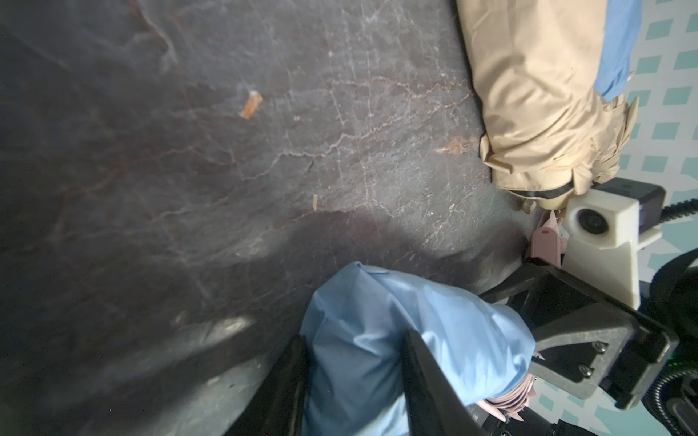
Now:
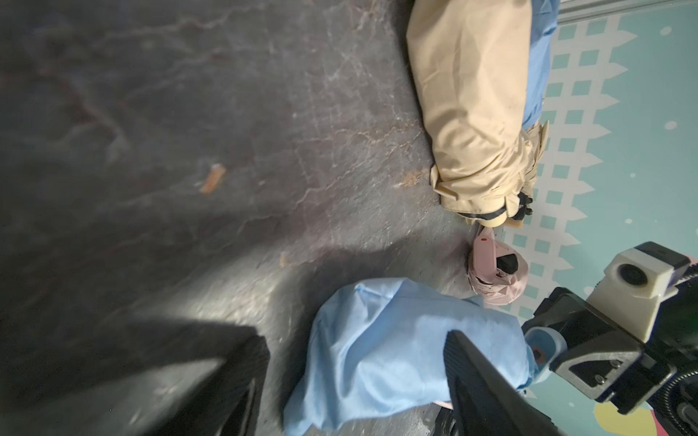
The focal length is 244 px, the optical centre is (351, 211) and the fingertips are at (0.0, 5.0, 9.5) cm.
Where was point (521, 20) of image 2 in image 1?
out of view
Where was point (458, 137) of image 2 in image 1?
[513, 92]
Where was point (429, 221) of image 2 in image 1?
[477, 199]
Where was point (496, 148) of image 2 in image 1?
[561, 103]
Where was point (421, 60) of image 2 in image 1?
[469, 3]
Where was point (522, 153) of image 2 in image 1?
[596, 114]
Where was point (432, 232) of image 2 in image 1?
[480, 213]
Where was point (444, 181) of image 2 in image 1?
[496, 153]
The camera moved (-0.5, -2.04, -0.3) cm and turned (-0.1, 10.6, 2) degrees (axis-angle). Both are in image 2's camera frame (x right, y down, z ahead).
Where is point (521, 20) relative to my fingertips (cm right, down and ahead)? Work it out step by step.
Match in image 1: out of view, so can't triangulate
Depth by eye ≈ 10.7 cm
Right of the camera ≈ 7.4 cm
Down from the camera ≈ -7.9 cm
From the fingertips = (right, down, depth) - fingertips = (7.4, -7.9, 10.7) - (0.0, 5.0, 9.5) = (7.4, -12.9, 1.2) cm
If I closed now, would that point be between the fingertips? no
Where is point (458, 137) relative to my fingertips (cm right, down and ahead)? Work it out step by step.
Match in image 1: (513, 92)
Lens distortion: small
Without the rotation = (513, 92) rotated by (0.1, -10.6, -2) degrees = (451, 98)
Shift in y = 98 - 137 = -39 px
Pixels from centre = 98 - 211 = -113 px
Depth = (focal length × move down - pixels from centre × move ahead) / shift = (244 × (-2.04) - (-113) × (-0.3)) / (-39) = (-497.76 - 33.9) / (-39) = -531.66 / (-39) = 13.6 cm
Right of the camera ≈ 5.9 cm
Down from the camera ≈ -3.9 cm
From the fingertips = (right, down, depth) - fingertips = (5.9, -3.9, 13.6) - (0.0, 5.0, 9.5) = (5.9, -8.9, 4.1) cm
If I closed now, would that point be between the fingertips? no
